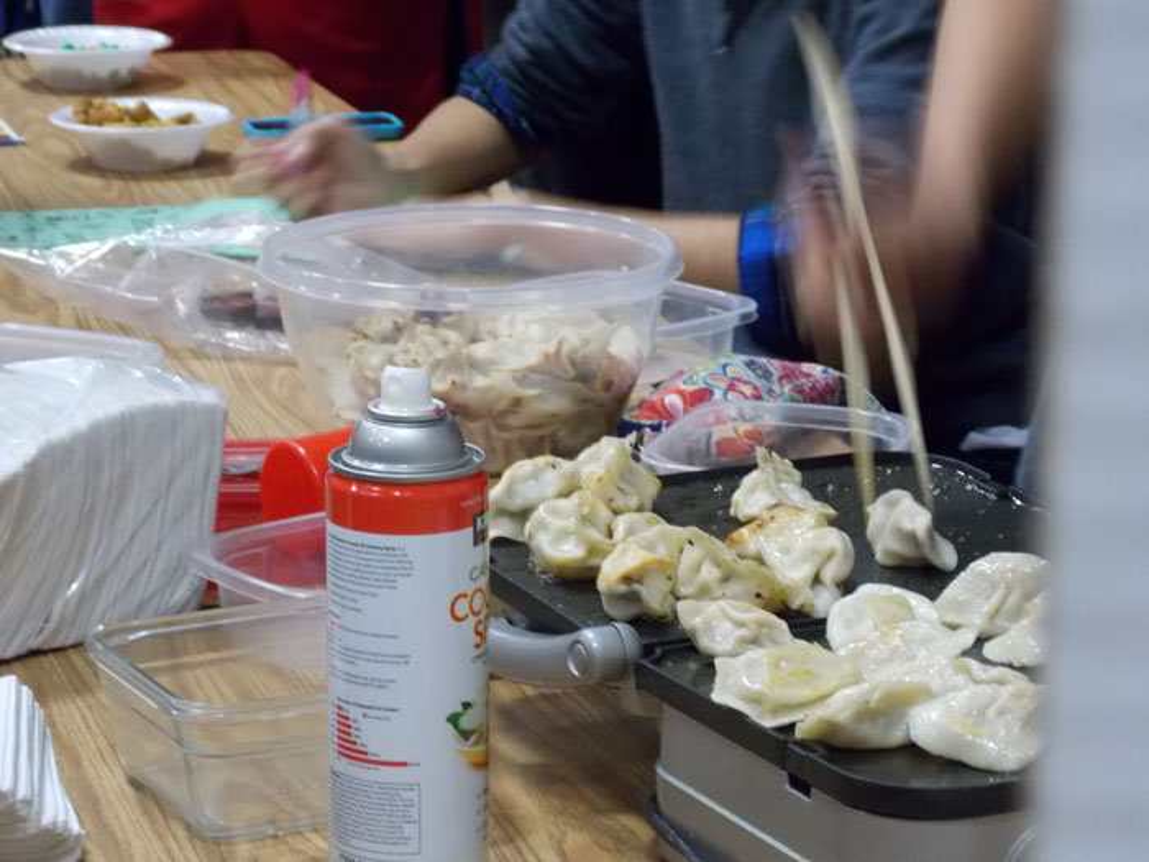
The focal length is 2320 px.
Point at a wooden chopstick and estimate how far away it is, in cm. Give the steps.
Position in the image: (859, 227)
Endpoints: (805, 15), (923, 503)
Size in the image = √((923 − 805)² + (503 − 15)²) = 502 px
Physical size ≈ 26.8 cm
Depth = focal length × physical size / size in the image = 2320 × 26.8 / 502 = 123.9 cm
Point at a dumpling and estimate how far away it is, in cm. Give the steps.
Position in the image: (780, 680)
Endpoints: (711, 693), (856, 670)
Size in the image = √((856 − 711)² + (693 − 670)²) = 147 px
Physical size ≈ 6.2 cm
Depth = focal length × physical size / size in the image = 2320 × 6.2 / 147 = 97.9 cm
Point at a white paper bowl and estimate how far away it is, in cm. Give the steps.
Position in the image: (146, 138)
Endpoints: (54, 125), (230, 119)
Size in the image = √((230 − 54)² + (125 − 119)²) = 176 px
Physical size ≈ 16.0 cm
Depth = focal length × physical size / size in the image = 2320 × 16.0 / 176 = 210.9 cm
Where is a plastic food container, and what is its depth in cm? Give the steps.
Position in the image: (476, 316)
Endpoints: (260, 270), (650, 332)
Size in the image = √((650 − 260)² + (332 − 270)²) = 395 px
Physical size ≈ 23.7 cm
Depth = focal length × physical size / size in the image = 2320 × 23.7 / 395 = 139.2 cm
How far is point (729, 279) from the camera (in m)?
1.603
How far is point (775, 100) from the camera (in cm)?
175.5
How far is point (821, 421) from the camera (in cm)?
137.4
